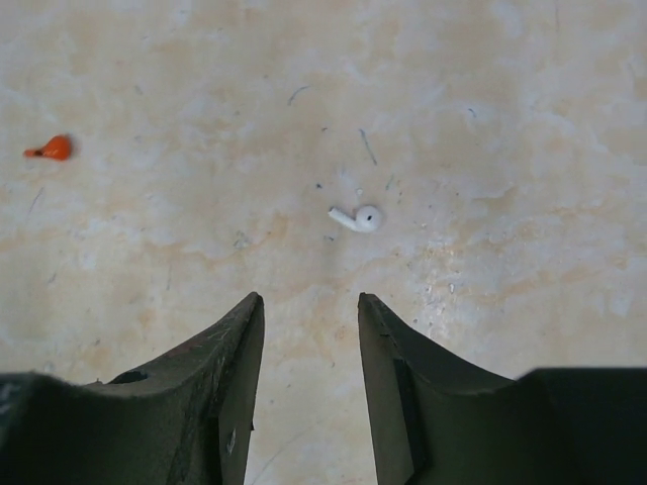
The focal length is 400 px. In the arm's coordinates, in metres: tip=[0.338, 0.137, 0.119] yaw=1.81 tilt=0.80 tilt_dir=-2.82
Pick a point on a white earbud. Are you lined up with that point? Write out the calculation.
White earbud: at (367, 221)
Going straight down, the gripper lands at: (330, 265)
Offset right in the picture ≈ 0.023 m
Offset up in the picture ≈ 0.028 m
Picture right, in the arm's axes = (cos(yaw), sin(yaw)) = (cos(1.81), sin(1.81)) = (-0.237, 0.972)
Picture up, in the arm's axes = (-sin(yaw), cos(yaw)) = (-0.972, -0.237)
Move = offset right × picture right + offset up × picture up = 0.023 × (-0.237, 0.972) + 0.028 × (-0.972, -0.237) = (-0.033, 0.016) m
New position = tip + move = (0.338, 0.137) + (-0.033, 0.016) = (0.305, 0.153) m
Distance to move = √((-0.033)² + 0.016²) = 0.037 m
Lined up (within 0.02 m)? 0.037 ≥ 0.02, so no
